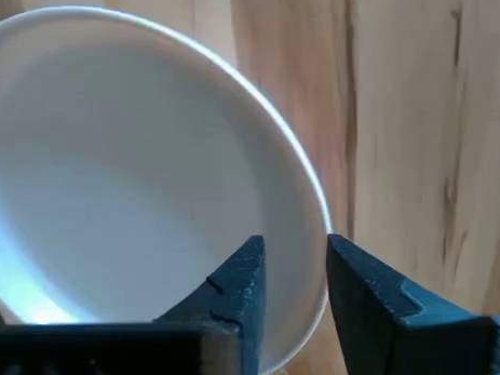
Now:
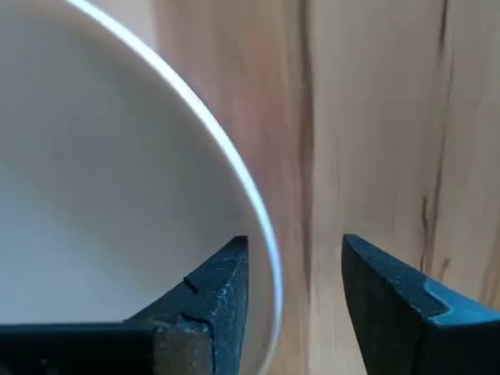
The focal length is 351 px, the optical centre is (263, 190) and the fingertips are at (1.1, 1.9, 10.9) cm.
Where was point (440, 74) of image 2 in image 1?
[455, 80]
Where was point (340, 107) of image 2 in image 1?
[378, 109]
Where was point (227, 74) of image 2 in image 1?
[290, 82]
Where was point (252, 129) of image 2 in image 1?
[308, 126]
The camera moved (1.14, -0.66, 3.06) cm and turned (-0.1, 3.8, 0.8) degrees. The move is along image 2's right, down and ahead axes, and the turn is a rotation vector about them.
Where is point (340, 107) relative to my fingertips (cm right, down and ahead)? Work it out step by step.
Same point in image 1: (378, 109)
Lens distortion: small
Without the rotation = (378, 109) rotated by (0.1, -3.8, -0.8) degrees = (352, 108)
Shift in x = 352 - 340 = 12 px
Pixels from centre = 352 - 263 = 89 px
Depth = (focal length * move right - pixels from centre * move ahead) / shift = (351 * 1.14 - 89 * 3.06) / 12 = (400.14 - 272.34) / 12 = 127.8 / 12 = 10.7 cm
Right of the camera = (x - centre x) * depth / focal length = (340 - 263) * 10.7 / 351 = 2.3 cm
Down from the camera = (y - centre y) * depth / focal length = (107 - 190) * 10.7 / 351 = -2.5 cm
Offset = (right, down, depth) - fingertips = (2.3, -2.5, 10.7) - (1.1, 1.9, 10.9) = (1.2, -4.4, -0.2) cm
Between the fingers? no
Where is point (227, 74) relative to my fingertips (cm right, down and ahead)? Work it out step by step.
Same point in image 1: (290, 82)
Lens distortion: small
Without the rotation = (290, 82) rotated by (0.1, -3.8, -0.8) degrees = (265, 81)
Shift in x = 265 - 227 = 38 px
Pixels from centre = 265 - 263 = 2 px
Depth = (focal length * move right - pixels from centre * move ahead) / shift = (351 * 1.14 - 2 * 3.06) / 38 = (400.14 - 6.12) / 38 = 394.02 / 38 = 10.4 cm
Right of the camera = (x - centre x) * depth / focal length = (227 - 263) * 10.4 / 351 = -1.1 cm
Down from the camera = (y - centre y) * depth / focal length = (74 - 190) * 10.4 / 351 = -3.4 cm
Offset = (right, down, depth) - fingertips = (-1.1, -3.4, 10.4) - (1.1, 1.9, 10.9) = (-2.2, -5.3, -0.5) cm
Between the fingers? no
